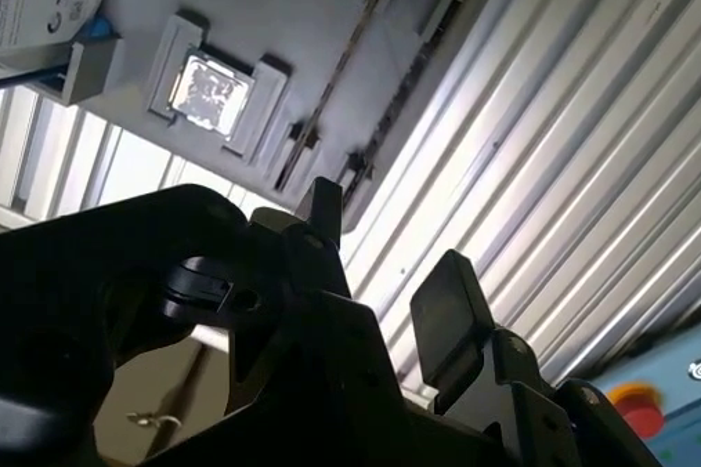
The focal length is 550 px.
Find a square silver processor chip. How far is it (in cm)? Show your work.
Pixel: (209, 97)
Edge pixels: (179, 80), (242, 109)
Size in the image = √((242 − 179)² + (109 − 80)²) = 69 px
True size ≈ 3.5 cm
Depth = focal length × true size ÷ size in the image = 550 × 3.5 ÷ 69 = 27.9 cm
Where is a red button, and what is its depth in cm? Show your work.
Pixel: (639, 411)
Edge pixels: (628, 394), (658, 432)
Size in the image = √((658 − 628)² + (432 − 394)²) = 48 px
True size ≈ 3.0 cm
Depth = focal length × true size ÷ size in the image = 550 × 3.0 ÷ 48 = 34.4 cm
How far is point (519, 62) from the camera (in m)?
0.294
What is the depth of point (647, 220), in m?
0.335
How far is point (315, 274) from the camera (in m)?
0.106
